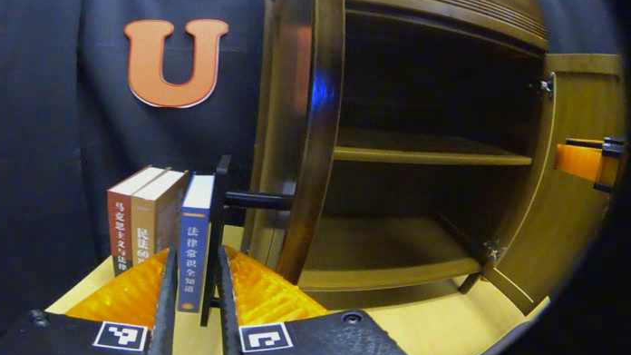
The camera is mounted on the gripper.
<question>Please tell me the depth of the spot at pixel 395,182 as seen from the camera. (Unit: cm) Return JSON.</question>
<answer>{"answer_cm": 74.4}</answer>
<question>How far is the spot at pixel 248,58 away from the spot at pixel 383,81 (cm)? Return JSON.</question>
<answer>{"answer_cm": 37.6}</answer>
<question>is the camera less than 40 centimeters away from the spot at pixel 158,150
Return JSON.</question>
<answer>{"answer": false}</answer>
